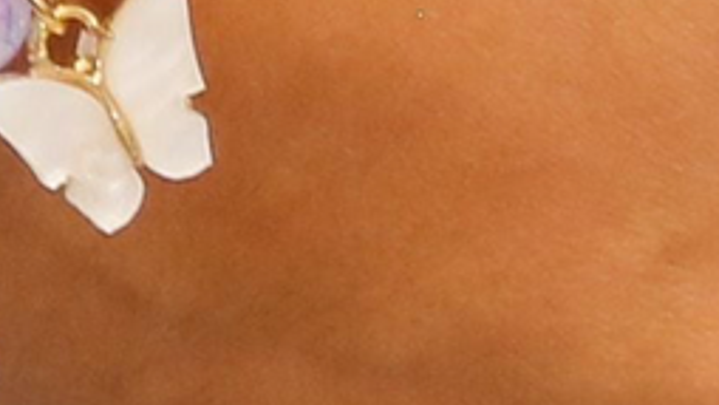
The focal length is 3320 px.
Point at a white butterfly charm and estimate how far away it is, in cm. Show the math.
Location: (108, 106)
Edges: (35, 177), (188, 26)
Apparent size = √((188 − 35)² + (177 − 26)²) = 215 px
True size ≈ 1.2 cm
Depth = focal length × true size ÷ apparent size = 3320 × 1.2 ÷ 215 = 18.5 cm
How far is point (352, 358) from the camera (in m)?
0.19
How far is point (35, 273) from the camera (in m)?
0.19
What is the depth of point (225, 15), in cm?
18.5
